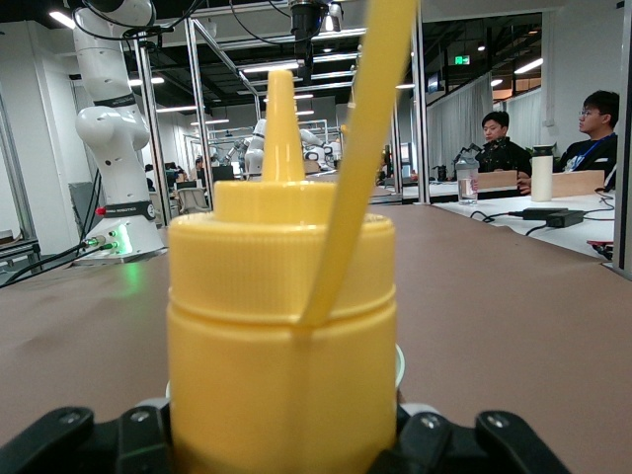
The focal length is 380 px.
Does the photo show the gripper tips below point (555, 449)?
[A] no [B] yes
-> A
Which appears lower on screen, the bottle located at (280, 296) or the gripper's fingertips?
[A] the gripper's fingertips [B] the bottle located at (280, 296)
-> A
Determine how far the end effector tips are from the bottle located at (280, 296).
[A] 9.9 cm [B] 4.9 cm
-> A
